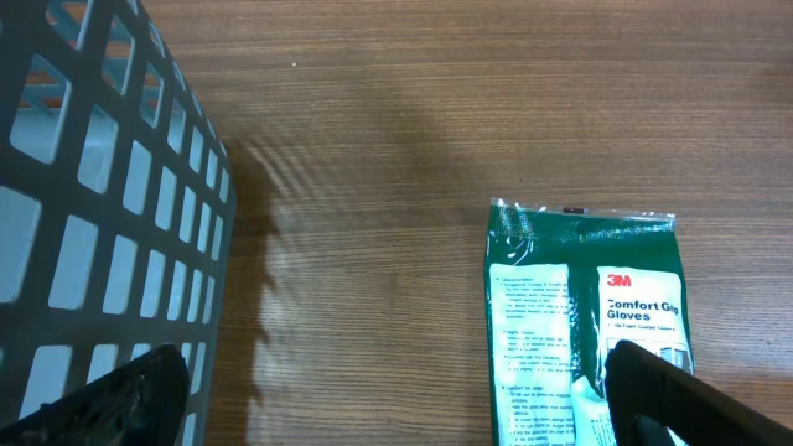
**Question:** From the camera's perspective, should a hand pushing the packet near (585, 285) sideways away from the gripper start on its left or right side?
a: right b: left
**Answer:** b

**Question:** Relative to the dark grid-walled basket near (119, 197), is steering to the left a move toward or away from it?
a: toward b: away from
**Answer:** a

**Question:** If a grasp were aimed at the exact centre of this view, on which side of the gripper would the dark grid-walled basket near (119, 197) be, right or left?
a: right b: left
**Answer:** b

